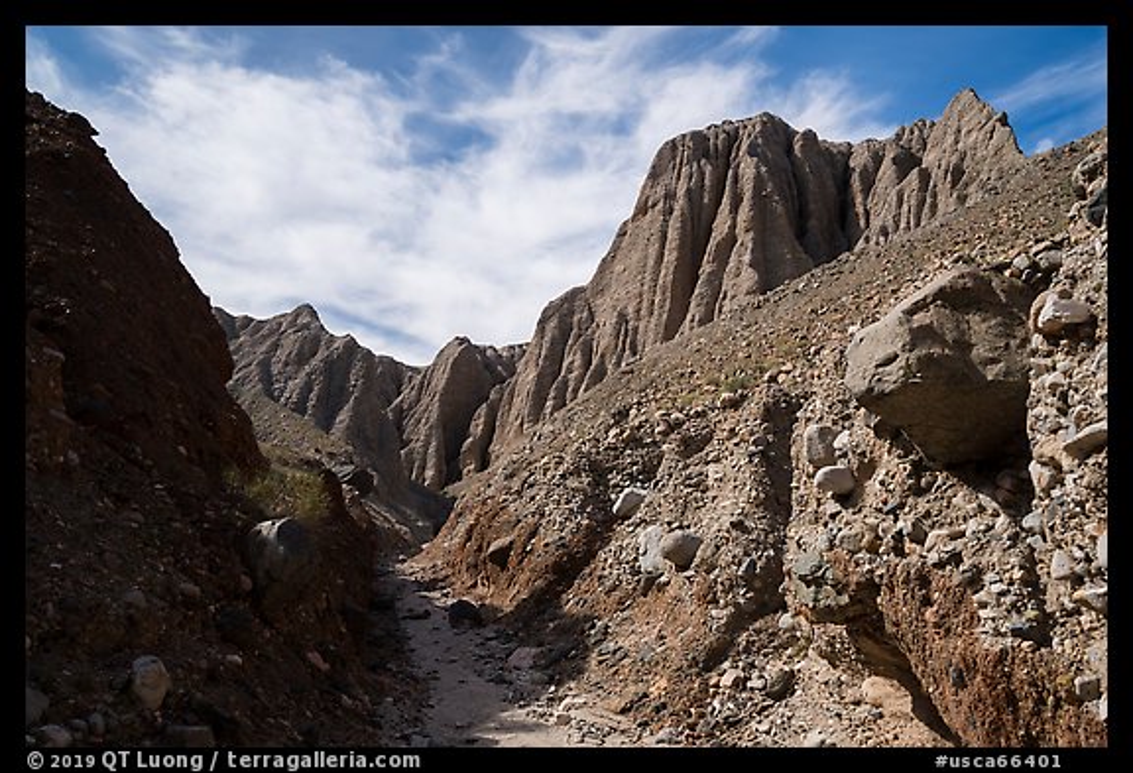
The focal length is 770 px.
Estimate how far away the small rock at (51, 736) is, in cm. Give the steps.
Edges: (33, 736), (73, 738)
Physical size ≈ 33.1 cm
Size in the image = √((73 − 33)² + (738 − 736)²) = 40 px
Depth = focal length × physical size ÷ size in the image = 770 × 33.1 ÷ 40 = 637.2 cm
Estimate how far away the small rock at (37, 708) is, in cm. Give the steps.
Edges: (28, 684), (28, 727)
Physical size ≈ 36.3 cm
Size in the image = 727 − 684 = 43 px
Depth = focal length × physical size ÷ size in the image = 770 × 36.3 ÷ 43 = 650.0 cm
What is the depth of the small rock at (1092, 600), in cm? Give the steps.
Edges: (1072, 599), (1107, 599)
Physical size ≈ 28.6 cm
Size in the image = 1107 − 1072 = 35 px
Depth = focal length × physical size ÷ size in the image = 770 × 28.6 ÷ 35 = 629.2 cm
